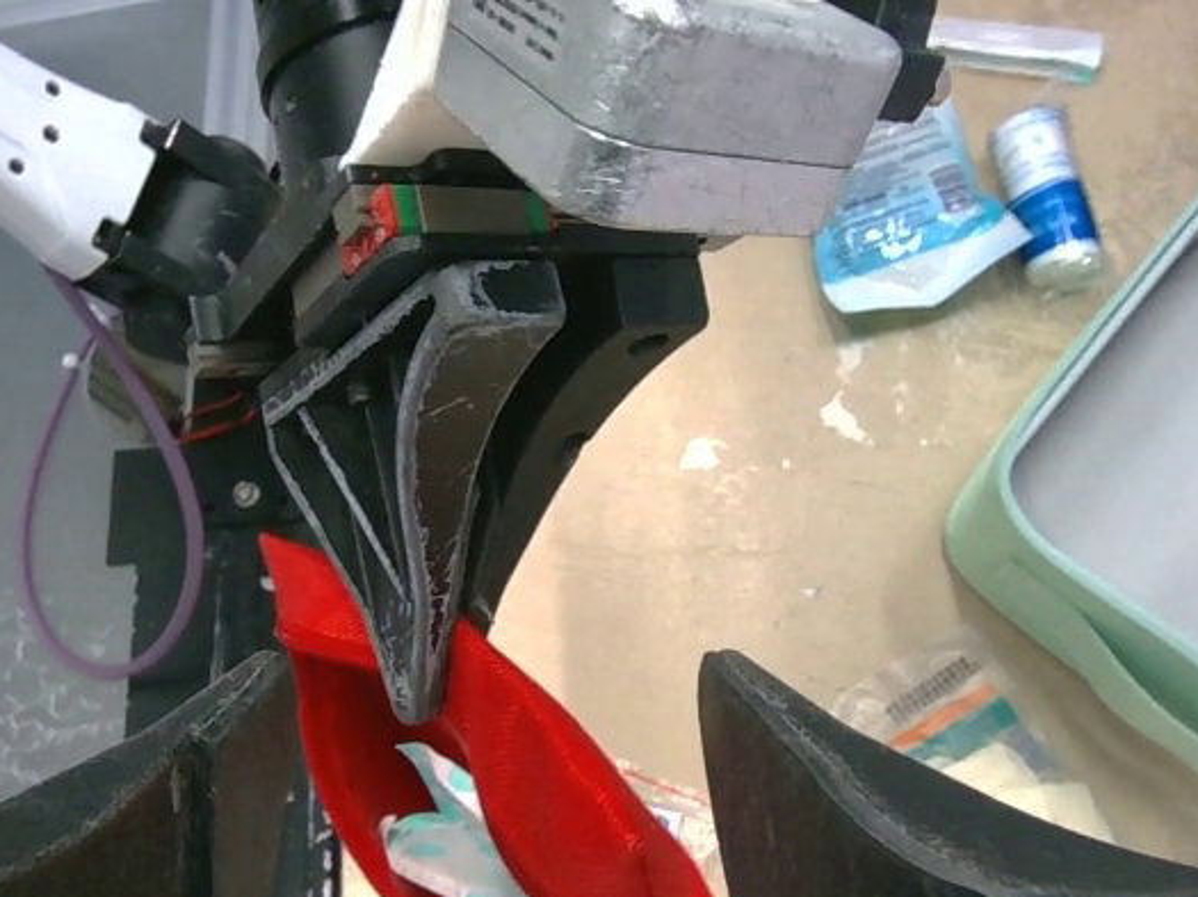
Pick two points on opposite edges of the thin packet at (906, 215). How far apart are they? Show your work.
Actual span ≈ 8.4 cm
Edge pixels: (817, 267), (975, 176)
Apparent span = √((975 - 817)² + (267 - 176)²) = 182 px
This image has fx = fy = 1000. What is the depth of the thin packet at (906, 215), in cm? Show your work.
Depth = focal length · actual span / apparent span = 1000 · 8.4 / 182 = 46.2 cm
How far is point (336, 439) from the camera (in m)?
0.213
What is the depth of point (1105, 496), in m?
0.441
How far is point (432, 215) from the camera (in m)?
0.149
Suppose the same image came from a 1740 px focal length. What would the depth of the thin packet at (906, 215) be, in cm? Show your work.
Depth = focal length · actual span / apparent span = 1740 · 8.4 / 182 = 80.3 cm
